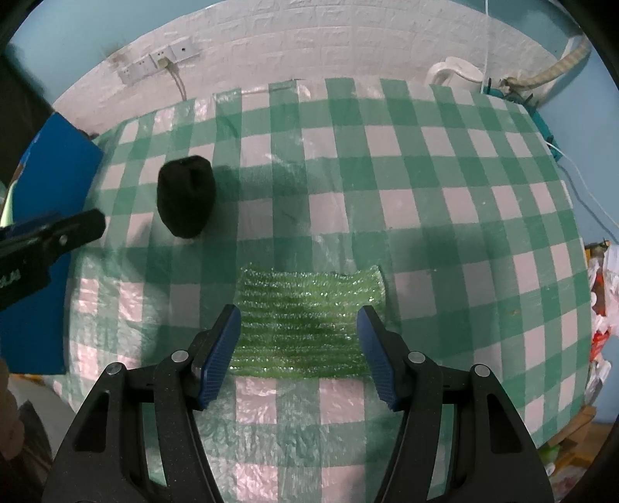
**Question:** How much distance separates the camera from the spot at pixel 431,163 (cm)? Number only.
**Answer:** 18.7

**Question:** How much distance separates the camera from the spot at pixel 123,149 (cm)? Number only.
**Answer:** 22.1

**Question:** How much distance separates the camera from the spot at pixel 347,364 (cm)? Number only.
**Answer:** 14.9

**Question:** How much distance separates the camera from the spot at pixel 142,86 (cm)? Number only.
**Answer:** 59.7

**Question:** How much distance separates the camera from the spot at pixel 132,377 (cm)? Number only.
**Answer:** 6.3

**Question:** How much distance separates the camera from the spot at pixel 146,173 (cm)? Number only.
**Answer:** 21.2

